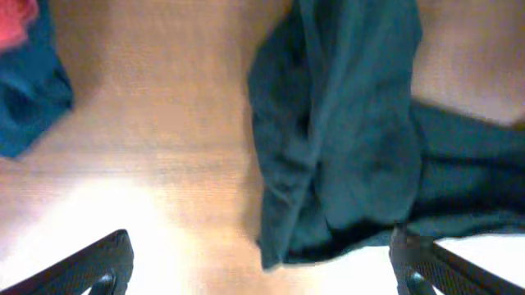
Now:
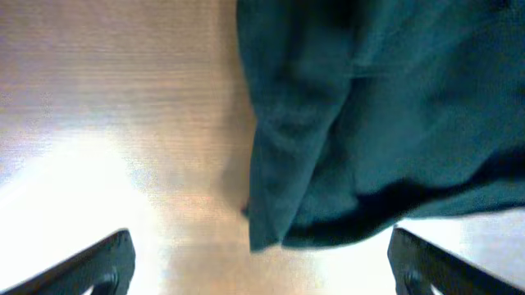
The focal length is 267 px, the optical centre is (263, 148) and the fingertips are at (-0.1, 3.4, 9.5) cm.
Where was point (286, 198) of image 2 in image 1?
[283, 229]
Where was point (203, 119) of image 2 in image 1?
[230, 178]
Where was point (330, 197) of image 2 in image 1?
[312, 230]
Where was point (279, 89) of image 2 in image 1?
[276, 165]
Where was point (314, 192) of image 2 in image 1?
[302, 227]
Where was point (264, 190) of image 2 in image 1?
[269, 225]
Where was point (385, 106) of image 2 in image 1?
[340, 175]
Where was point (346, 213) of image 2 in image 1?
[324, 241]
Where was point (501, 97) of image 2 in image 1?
[414, 164]
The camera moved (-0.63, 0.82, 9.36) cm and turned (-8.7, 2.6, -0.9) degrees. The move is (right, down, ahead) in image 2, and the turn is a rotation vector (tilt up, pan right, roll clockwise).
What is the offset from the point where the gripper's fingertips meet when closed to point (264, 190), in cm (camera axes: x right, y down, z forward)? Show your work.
In image 1: (269, 225)
Lens distortion: small
Corrected for the turn = (269, 225) rotated by (8.7, -2.6, 0.9) degrees = (256, 183)
Parallax in x = 256 - 264 = -8 px, too small to triangulate
Depth by eye ≈ 16.8 cm
Right of the camera = (x - centre x) * depth / focal length = (264 - 263) * 16.8 / 267 = 0.1 cm
Down from the camera = (y - centre y) * depth / focal length = (190 - 148) * 16.8 / 267 = 2.6 cm
Offset = (right, down, depth) - fingertips = (0.1, 2.6, 16.8) - (-0.1, 3.4, 9.5) = (0.2, -0.8, 7.3) cm
Between the fingers? no
